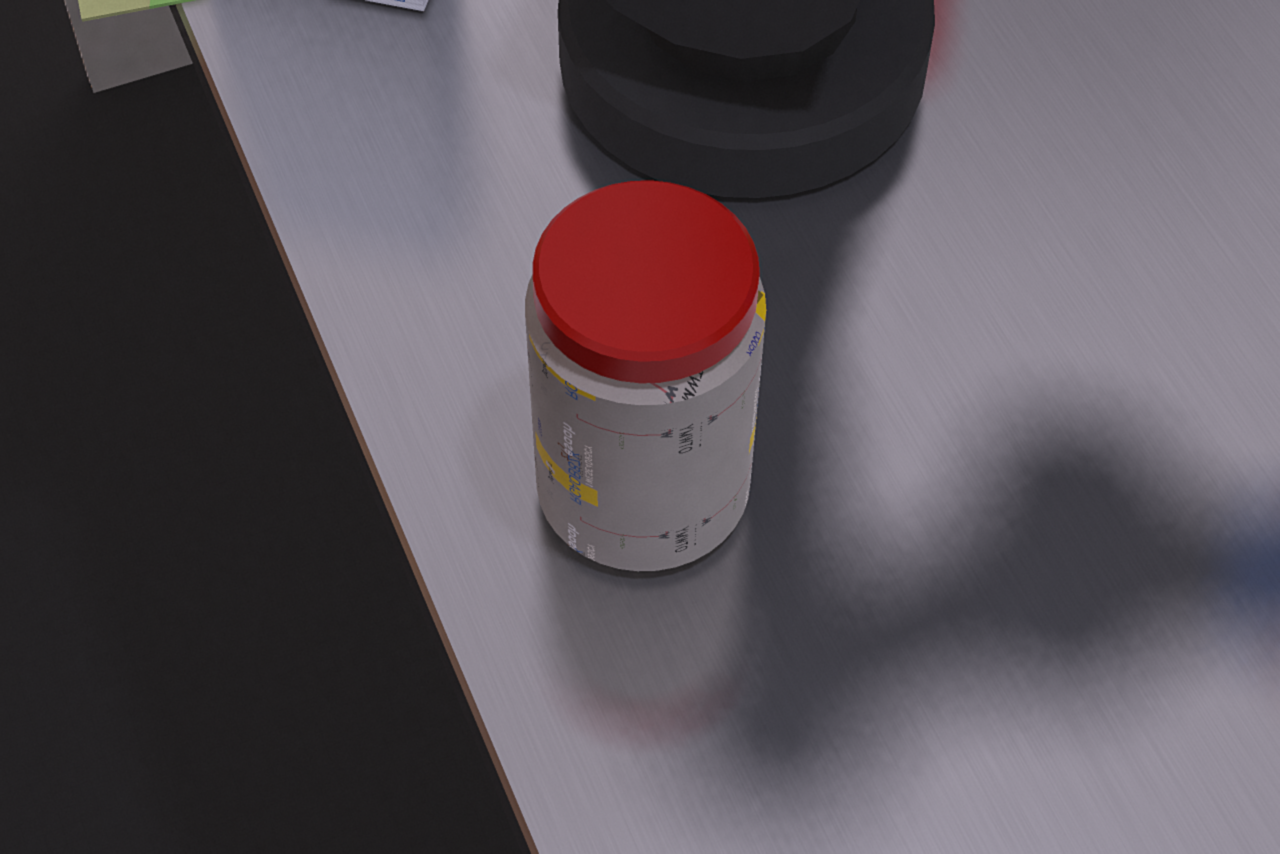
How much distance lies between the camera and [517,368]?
2.473 feet

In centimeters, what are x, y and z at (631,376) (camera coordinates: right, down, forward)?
(-0.2, -1.4, 61.4)

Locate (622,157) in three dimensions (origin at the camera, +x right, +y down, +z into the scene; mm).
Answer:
(-7, -101, 799)

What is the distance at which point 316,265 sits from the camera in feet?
2.553

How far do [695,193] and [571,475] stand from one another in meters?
0.098

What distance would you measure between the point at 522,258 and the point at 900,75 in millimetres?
154

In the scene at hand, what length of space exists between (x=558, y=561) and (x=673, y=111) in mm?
175

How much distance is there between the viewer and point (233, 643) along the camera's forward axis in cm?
150.3

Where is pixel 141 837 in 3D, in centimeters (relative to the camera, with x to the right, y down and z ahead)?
(-33.2, 27.3, 142.3)

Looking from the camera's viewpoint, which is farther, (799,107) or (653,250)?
(799,107)

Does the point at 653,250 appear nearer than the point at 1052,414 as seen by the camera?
Yes

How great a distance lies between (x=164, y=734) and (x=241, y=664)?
0.071m

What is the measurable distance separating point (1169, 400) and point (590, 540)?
0.213 meters

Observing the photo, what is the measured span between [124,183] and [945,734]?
1209 mm

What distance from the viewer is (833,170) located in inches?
31.10

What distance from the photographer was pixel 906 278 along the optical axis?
0.776 meters

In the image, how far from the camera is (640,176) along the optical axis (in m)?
0.802

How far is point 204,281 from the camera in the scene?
167.7 cm

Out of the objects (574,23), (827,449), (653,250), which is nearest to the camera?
(653,250)

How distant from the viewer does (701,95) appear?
2.552 feet

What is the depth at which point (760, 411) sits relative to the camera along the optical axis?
0.744 metres

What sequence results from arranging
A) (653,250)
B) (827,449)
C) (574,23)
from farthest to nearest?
(574,23)
(827,449)
(653,250)
